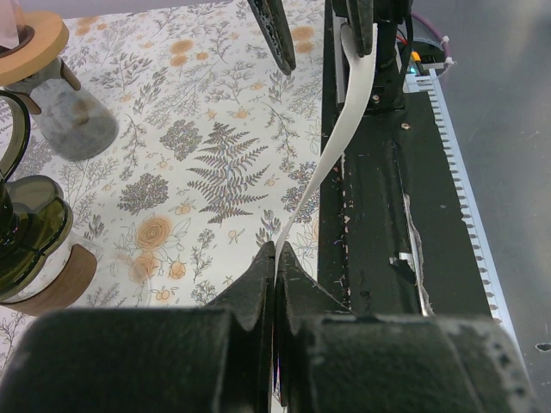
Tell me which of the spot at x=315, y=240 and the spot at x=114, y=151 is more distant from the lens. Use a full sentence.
Of the pair the spot at x=315, y=240 and the spot at x=114, y=151, the one farther out is the spot at x=114, y=151.
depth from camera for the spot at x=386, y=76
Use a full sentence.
The camera sees the spot at x=386, y=76 at a depth of 42 cm.
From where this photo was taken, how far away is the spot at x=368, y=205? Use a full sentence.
From where the picture was taken, the spot at x=368, y=205 is about 34 cm away.
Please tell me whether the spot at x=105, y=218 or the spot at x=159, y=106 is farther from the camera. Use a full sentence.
Of the spot at x=105, y=218 and the spot at x=159, y=106, the more remote from the camera is the spot at x=159, y=106.
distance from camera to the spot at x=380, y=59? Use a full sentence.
The z-distance from the camera to the spot at x=380, y=59 is 42 cm.
